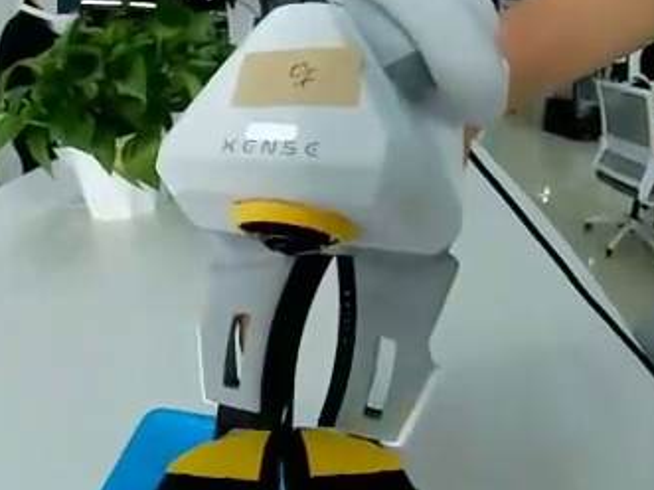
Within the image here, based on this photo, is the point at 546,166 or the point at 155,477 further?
the point at 546,166

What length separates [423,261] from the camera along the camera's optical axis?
0.127 metres

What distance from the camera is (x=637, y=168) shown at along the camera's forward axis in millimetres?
1804

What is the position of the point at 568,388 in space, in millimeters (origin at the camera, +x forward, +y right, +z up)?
(260, 181, -104)

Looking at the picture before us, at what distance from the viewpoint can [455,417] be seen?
0.819ft

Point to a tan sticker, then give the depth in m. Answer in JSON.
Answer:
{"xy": [297, 76], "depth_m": 0.074}

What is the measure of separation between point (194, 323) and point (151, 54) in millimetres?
335

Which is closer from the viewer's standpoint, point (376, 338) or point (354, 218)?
point (354, 218)

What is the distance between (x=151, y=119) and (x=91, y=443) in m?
0.397

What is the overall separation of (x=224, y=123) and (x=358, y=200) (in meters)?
0.029

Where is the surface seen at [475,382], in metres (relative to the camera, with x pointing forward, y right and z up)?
(0.277, 0.108, -0.098)

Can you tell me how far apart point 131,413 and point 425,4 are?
288mm

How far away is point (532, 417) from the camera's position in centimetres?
24.1

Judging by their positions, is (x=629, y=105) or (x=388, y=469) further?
(x=629, y=105)

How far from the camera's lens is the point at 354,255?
132 millimetres

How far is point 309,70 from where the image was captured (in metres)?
0.074

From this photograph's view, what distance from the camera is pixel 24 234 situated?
544mm

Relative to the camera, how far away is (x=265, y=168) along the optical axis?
74mm
